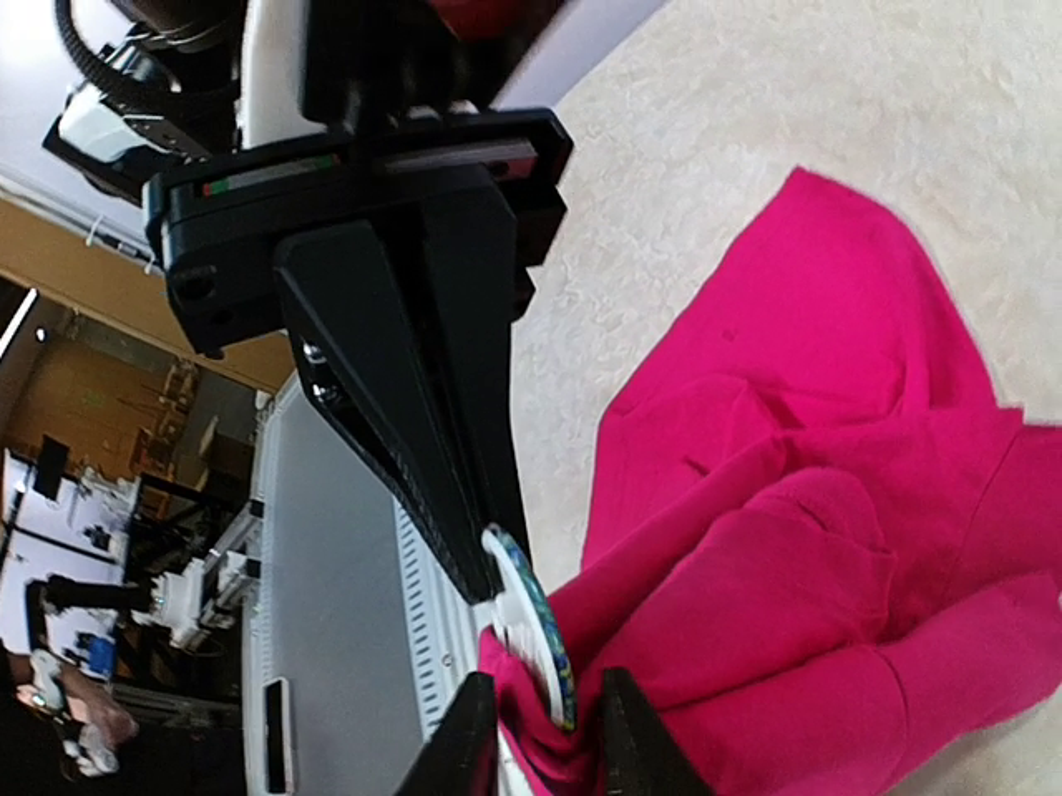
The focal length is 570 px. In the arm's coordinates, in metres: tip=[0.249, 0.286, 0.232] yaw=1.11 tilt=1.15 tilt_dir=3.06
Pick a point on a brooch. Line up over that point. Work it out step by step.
Brooch: at (540, 639)
Where the gripper would land: (542, 690)
Error right in the picture ≈ 0.010 m
Error up in the picture ≈ 0.007 m
Picture right, in the arm's axes = (cos(yaw), sin(yaw)) = (cos(1.11), sin(1.11)) = (0.445, 0.896)
Picture up, in the arm's axes = (-sin(yaw), cos(yaw)) = (-0.896, 0.445)
Move = error right × picture right + error up × picture up = 0.010 × (0.445, 0.896) + 0.007 × (-0.896, 0.445) = (-0.002, 0.012) m
Target = tip + move = (0.249, 0.286) + (-0.002, 0.012) = (0.247, 0.298) m
Length of the move = √((-0.002)² + 0.012²) = 0.012 m
Lined up to begin with (within 0.02 m)? 0.012 < 0.02, so yes
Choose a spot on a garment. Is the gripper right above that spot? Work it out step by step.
Garment: at (830, 498)
Where the gripper would land: (542, 690)
Error right in the picture ≈ 0.044 m
Error up in the picture ≈ 0.050 m
Picture right, in the arm's axes = (cos(yaw), sin(yaw)) = (cos(1.11), sin(1.11)) = (0.445, 0.896)
Picture up, in the arm's axes = (-sin(yaw), cos(yaw)) = (-0.896, 0.445)
Move = error right × picture right + error up × picture up = 0.044 × (0.445, 0.896) + 0.050 × (-0.896, 0.445) = (-0.025, 0.062) m
Target = tip + move = (0.249, 0.286) + (-0.025, 0.062) = (0.224, 0.348) m
Length of the move = √((-0.025)² + 0.062²) = 0.067 m
Lined up (within 0.02 m)? 0.067 ≥ 0.02, so no
